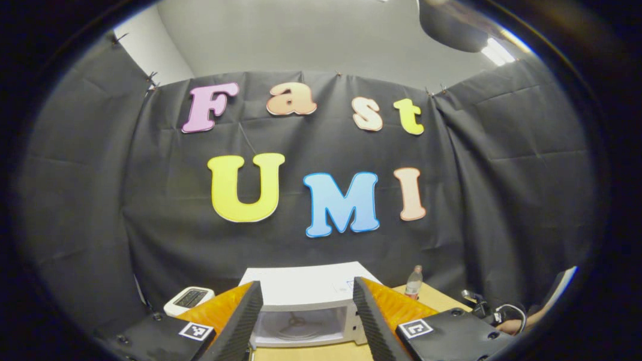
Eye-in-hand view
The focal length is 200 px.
- How long would a straight line from the surface at (392, 196) to the surface at (287, 152) be (mm)? No need to be exact. Use a full sentence.
- The 3D distance between the surface at (392, 196) and the surface at (287, 152) comes to 574 mm.
- Report the depth value at the surface at (375, 57). In mm, please. No need to be exact. Use a full sentence.
- Measured from the camera, the surface at (375, 57) is 1818 mm away.
- Has the surface at (392, 196) got more than 700 mm of space between it and the camera? Yes or no?
- Yes
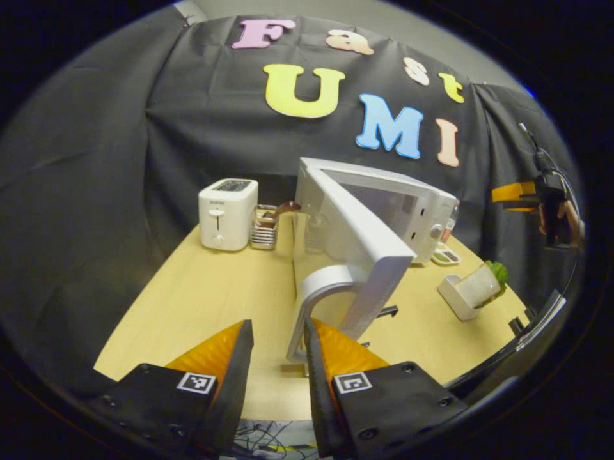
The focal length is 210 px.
- How long would a straight line from the surface at (174, 106) to the surface at (313, 337) be (mm)? No need to be exact. Use a full sentence.
- The 3D distance between the surface at (174, 106) and the surface at (313, 337) comes to 925 mm.
- Report the depth value at the surface at (165, 189). In mm, please. No need to be exact. Use a full sentence.
- Measured from the camera, the surface at (165, 189) is 699 mm away.
- Has the surface at (346, 347) got more than 200 mm of space between it and the camera? Yes or no?
- No
